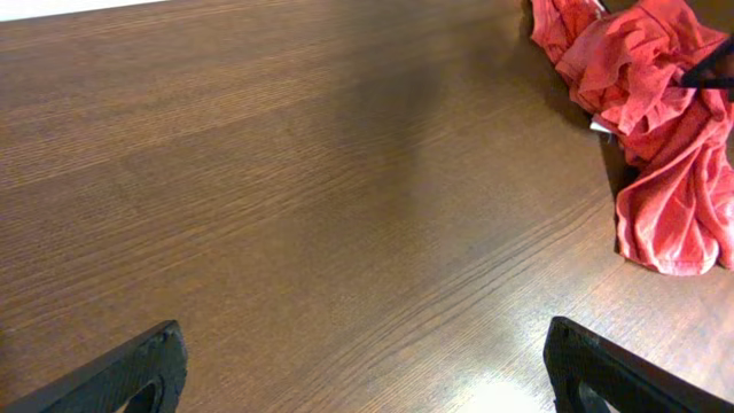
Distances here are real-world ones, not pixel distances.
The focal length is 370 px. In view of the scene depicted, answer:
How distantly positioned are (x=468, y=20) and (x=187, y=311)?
502 mm

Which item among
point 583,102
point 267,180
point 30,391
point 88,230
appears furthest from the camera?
point 583,102

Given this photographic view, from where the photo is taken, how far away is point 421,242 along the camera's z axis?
0.384 m

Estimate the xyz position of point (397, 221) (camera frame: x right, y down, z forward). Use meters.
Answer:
(0.029, 0.014, 0.382)

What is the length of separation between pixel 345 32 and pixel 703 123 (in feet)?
1.581

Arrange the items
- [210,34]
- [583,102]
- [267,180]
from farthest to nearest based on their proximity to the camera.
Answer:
[583,102]
[210,34]
[267,180]

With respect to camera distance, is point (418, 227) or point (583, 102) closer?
point (418, 227)

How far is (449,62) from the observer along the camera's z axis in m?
0.480

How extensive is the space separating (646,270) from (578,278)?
12.5cm

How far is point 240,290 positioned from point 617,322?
43.3cm

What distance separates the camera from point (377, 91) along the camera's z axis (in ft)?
1.398

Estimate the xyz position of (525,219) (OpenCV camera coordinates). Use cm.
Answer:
(18.7, 1.4, 44.3)

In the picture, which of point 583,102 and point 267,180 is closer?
point 267,180

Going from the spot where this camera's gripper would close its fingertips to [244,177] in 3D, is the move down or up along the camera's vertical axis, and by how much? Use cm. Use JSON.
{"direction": "up", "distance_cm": 6.2}

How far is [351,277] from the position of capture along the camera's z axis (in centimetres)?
34.8

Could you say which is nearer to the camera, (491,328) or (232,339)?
(232,339)

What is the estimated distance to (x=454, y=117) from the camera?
45.4 cm

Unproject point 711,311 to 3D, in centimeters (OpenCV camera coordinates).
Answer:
(47.3, 14.3, 50.8)

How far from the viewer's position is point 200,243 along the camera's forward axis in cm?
31.1

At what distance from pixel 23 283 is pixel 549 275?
19.14 inches

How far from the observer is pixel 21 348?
0.252 meters

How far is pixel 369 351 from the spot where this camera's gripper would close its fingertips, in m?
0.254

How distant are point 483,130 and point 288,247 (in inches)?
11.16

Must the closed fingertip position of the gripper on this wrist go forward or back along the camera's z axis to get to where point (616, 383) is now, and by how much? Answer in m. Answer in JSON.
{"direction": "back", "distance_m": 0.026}

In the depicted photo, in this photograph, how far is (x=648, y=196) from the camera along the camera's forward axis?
1.623ft

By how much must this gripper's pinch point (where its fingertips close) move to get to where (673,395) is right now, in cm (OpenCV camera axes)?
(5.0, -0.4, -3.7)

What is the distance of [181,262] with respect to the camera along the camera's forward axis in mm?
302
